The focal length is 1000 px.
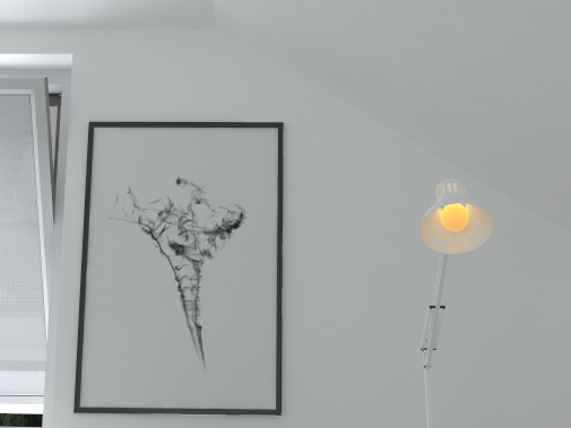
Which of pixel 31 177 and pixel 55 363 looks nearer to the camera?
pixel 55 363

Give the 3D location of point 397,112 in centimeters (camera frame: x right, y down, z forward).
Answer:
(39, -36, 356)

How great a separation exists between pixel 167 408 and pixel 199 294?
16.4 inches

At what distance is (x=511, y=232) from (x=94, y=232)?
1.50m

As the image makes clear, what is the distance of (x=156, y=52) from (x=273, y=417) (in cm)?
143

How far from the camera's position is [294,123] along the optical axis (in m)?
3.73

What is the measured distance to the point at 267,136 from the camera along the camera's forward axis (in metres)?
3.71

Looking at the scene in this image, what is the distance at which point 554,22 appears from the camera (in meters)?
2.53

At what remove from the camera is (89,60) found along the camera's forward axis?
12.4 ft

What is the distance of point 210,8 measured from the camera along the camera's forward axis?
3.67 meters

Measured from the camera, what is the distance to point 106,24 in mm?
3789

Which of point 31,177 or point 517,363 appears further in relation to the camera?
point 31,177

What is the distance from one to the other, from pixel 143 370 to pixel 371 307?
0.83m

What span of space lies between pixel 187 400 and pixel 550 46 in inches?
66.5

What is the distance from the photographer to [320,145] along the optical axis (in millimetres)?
3708

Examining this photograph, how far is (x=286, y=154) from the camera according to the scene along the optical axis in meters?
3.70

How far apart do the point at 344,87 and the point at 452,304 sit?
86 cm

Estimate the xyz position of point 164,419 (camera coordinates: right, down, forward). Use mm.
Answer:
(-419, 713, 3433)

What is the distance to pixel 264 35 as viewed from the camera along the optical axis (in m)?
3.63

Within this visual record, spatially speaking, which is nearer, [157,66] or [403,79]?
[403,79]

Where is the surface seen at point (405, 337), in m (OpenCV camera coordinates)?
(0.42, 0.43, 3.52)
